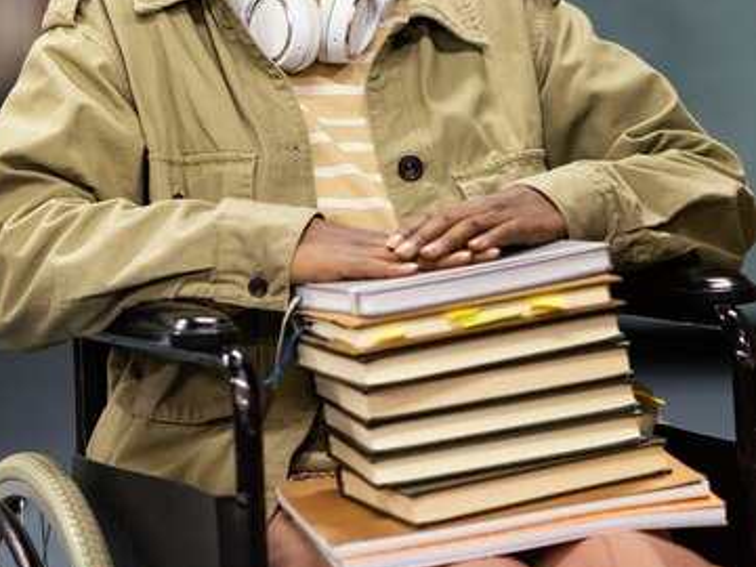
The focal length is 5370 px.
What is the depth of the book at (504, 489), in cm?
362.8
